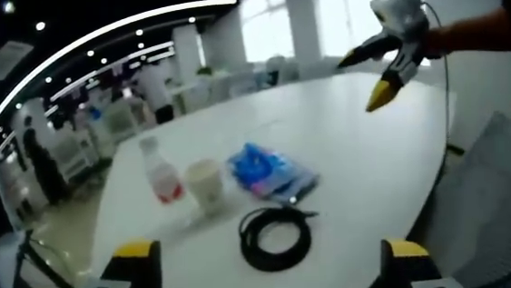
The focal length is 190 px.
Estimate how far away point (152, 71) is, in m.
2.12
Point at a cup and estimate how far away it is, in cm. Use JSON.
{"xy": [202, 178], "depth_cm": 29.8}
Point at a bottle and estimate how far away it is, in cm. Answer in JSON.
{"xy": [161, 172], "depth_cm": 26.4}
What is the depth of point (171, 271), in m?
0.23
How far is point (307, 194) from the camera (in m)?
0.35
